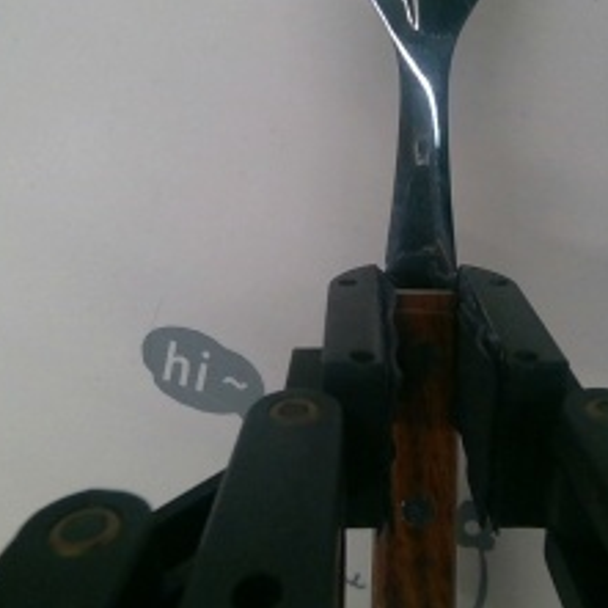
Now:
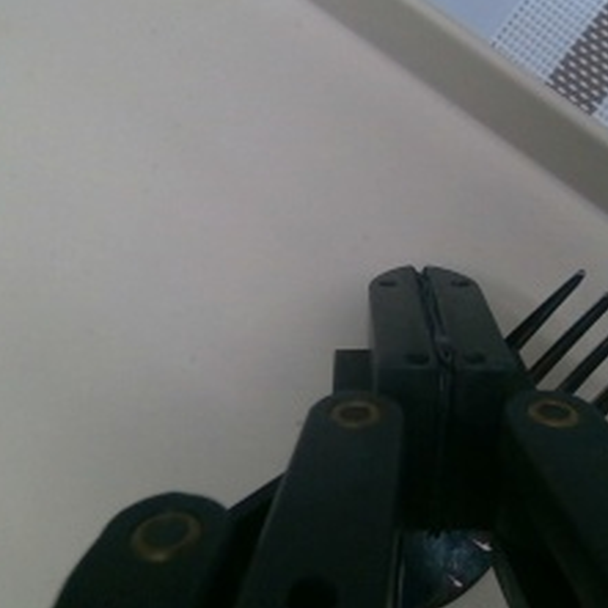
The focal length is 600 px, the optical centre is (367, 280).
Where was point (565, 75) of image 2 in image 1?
out of view
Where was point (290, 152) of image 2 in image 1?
out of view
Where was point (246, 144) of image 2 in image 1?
out of view
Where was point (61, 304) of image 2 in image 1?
out of view
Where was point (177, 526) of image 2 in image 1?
on the gripper
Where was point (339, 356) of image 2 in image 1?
on the gripper
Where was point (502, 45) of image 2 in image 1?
out of view
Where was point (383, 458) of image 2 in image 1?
on the gripper
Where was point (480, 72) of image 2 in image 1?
out of view
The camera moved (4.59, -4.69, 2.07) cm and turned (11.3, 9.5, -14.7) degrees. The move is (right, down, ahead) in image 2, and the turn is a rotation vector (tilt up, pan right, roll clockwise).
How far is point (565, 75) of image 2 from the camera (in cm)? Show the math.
Match in image 1: out of view, so can't triangulate
Depth by eye ≈ 12.3 cm
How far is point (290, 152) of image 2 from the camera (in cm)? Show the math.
Match in image 1: out of view, so can't triangulate
Depth by eye ≈ 11.9 cm
